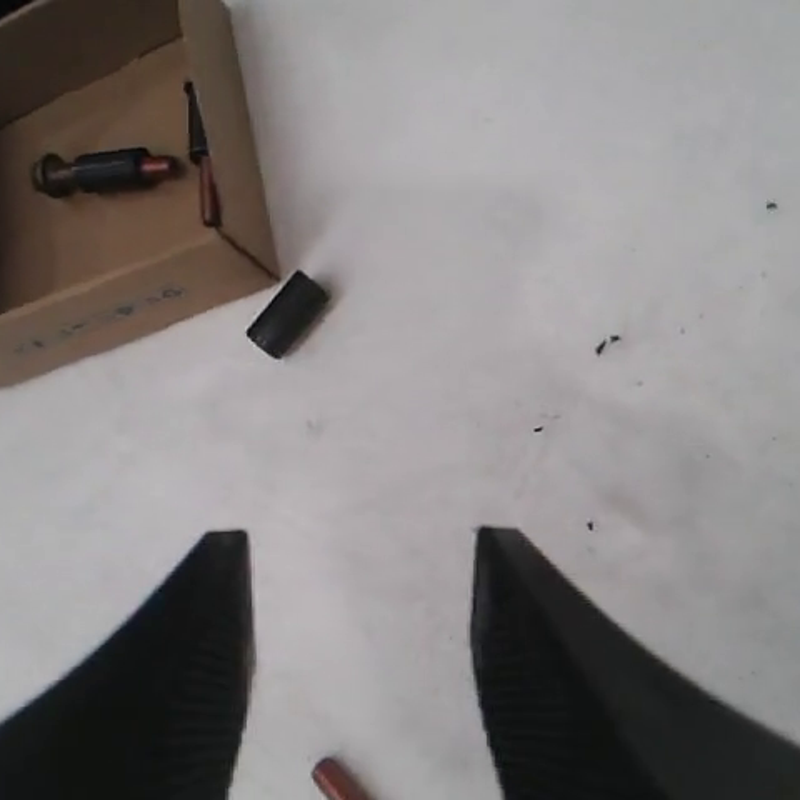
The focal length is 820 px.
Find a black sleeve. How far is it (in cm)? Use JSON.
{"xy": [287, 315], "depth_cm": 31.2}
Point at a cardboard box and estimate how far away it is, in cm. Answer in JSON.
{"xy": [70, 325], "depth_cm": 32.8}
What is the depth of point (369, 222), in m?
0.32
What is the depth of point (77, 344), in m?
0.34
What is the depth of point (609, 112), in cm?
29.5
